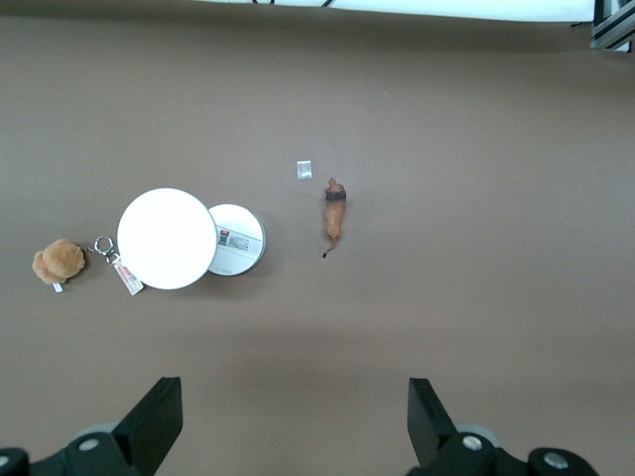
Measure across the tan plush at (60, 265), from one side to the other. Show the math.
Physical span ≈ 5.8 cm
Edges: (48, 246), (68, 276)
Span in the image = √((68 − 48)² + (276 − 246)²) = 36 px
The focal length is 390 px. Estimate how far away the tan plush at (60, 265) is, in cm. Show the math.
Distance from the camera = focal length × physical span / span in the image = 390 × 5.8 / 36 = 62.8 cm
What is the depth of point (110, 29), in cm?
65.7
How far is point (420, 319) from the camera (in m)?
0.67
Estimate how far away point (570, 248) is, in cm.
67.0
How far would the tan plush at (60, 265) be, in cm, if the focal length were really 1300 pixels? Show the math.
Distance from the camera = focal length × physical span / span in the image = 1300 × 5.8 / 36 = 209.4 cm
